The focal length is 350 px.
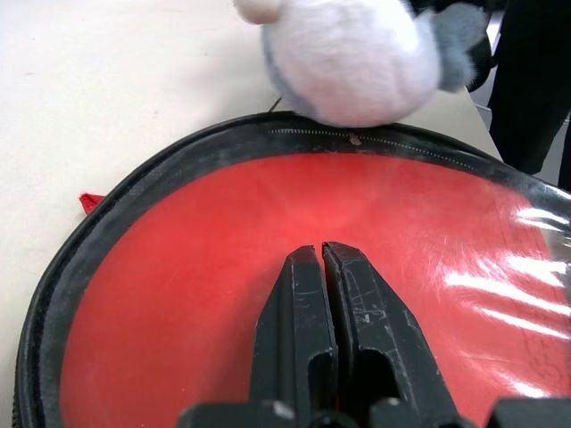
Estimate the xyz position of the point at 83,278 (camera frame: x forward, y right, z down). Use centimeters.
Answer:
(10.7, -6.3, 1.9)

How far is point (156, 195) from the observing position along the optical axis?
0.424 ft

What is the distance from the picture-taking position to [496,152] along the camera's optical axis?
6.85 inches

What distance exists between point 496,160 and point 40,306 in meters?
0.177

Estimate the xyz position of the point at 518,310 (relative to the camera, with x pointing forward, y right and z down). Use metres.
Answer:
(0.109, 0.072, 0.030)

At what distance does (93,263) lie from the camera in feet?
0.362

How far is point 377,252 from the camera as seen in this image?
120 millimetres

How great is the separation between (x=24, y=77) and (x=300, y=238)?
0.749 feet

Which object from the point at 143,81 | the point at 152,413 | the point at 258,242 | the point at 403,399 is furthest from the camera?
the point at 143,81

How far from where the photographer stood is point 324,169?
145 millimetres

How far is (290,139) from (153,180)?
0.194 ft

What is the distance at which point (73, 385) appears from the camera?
8.8 cm

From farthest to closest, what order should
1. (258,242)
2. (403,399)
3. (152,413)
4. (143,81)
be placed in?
(143,81)
(258,242)
(152,413)
(403,399)

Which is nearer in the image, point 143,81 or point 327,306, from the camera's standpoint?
point 327,306

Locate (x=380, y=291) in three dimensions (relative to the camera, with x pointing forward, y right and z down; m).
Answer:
(0.072, 0.019, 0.015)

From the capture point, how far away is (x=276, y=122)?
0.501 ft

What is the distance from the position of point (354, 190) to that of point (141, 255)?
0.081 metres

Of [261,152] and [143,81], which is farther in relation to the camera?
[143,81]

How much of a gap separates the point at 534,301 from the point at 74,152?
0.206 metres

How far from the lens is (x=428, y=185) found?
14.2 centimetres

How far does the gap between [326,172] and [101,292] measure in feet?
0.300

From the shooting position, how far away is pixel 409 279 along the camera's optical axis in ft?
0.373

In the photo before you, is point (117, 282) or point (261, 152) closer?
point (117, 282)
